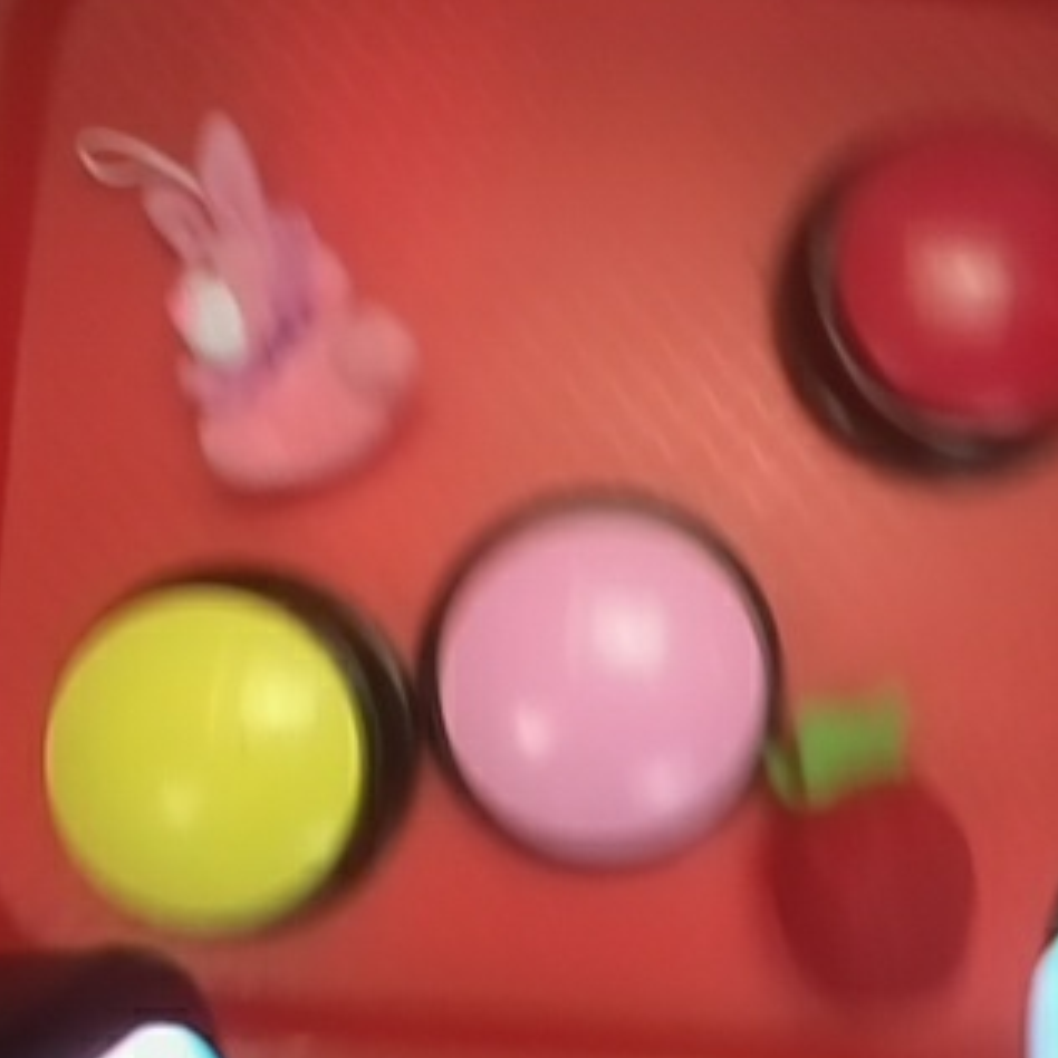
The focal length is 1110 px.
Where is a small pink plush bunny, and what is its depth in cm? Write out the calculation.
Position in the image: (299, 369)
Edge pixels: (198, 132), (339, 472)
Span in pixels = sqrt((339 - 198)**2 + (472 - 132)**2) = 368 px
True span ~ 8.7 cm
Distance = focal length * true span / span in pixels = 1110 * 8.7 / 368 = 26.2 cm
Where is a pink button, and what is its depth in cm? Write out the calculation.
Position in the image: (604, 641)
Edge pixels: (600, 503), (600, 862)
Span in pixels = 862 - 503 = 359 px
True span ~ 8.0 cm
Distance = focal length * true span / span in pixels = 1110 * 8.0 / 359 = 24.7 cm
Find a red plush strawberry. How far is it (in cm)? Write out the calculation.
Position in the image: (872, 858)
Edge pixels: (820, 707), (908, 995)
Span in pixels = sqrt((908 - 820)**2 + (995 - 707)**2) = 301 px
True span ~ 7.0 cm
Distance = focal length * true span / span in pixels = 1110 * 7.0 / 301 = 25.8 cm
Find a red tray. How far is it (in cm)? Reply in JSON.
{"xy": [557, 88], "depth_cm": 27.8}
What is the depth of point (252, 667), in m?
0.239
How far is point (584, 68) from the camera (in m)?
0.279
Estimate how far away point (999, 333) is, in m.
0.252
